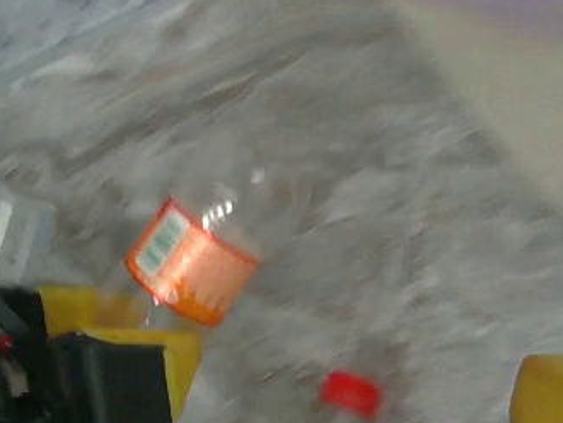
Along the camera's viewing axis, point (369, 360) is 395 millimetres out.
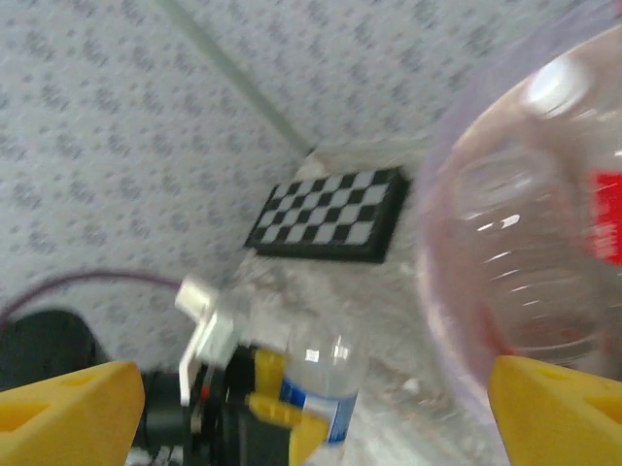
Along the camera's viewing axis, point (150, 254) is 820 millimetres out.
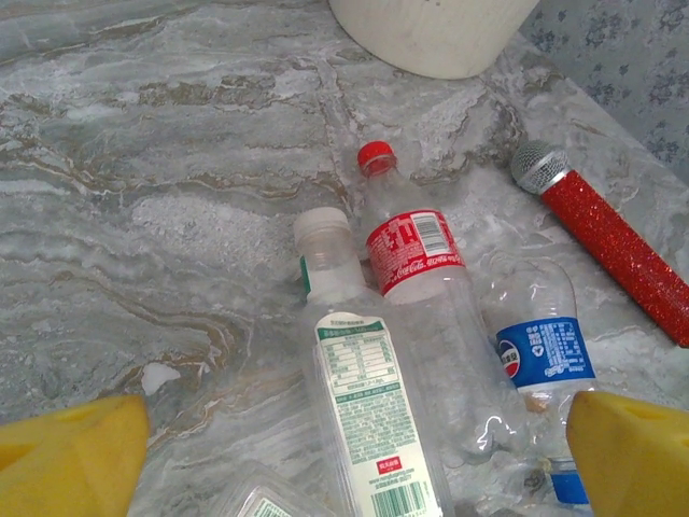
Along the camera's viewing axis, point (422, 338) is 281 millimetres out.
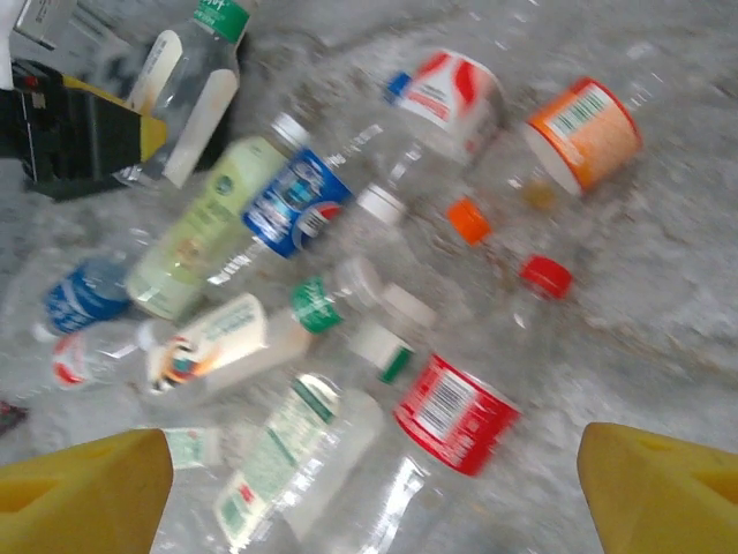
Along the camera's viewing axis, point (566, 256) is 292 millimetres out.
